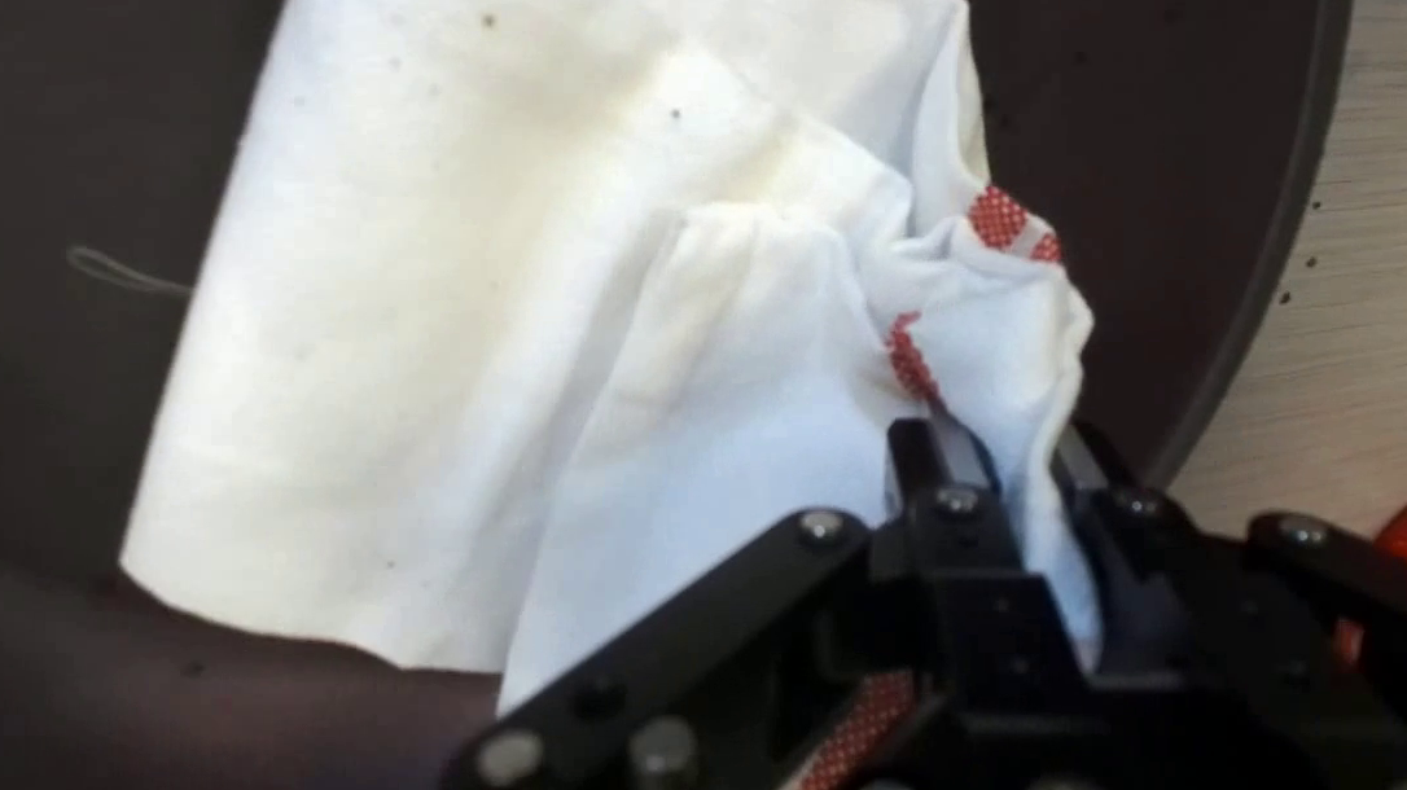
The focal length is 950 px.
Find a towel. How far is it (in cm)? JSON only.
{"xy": [625, 250], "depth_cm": 18.2}
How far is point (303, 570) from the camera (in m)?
0.186
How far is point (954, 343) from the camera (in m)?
0.158
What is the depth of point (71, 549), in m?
0.194
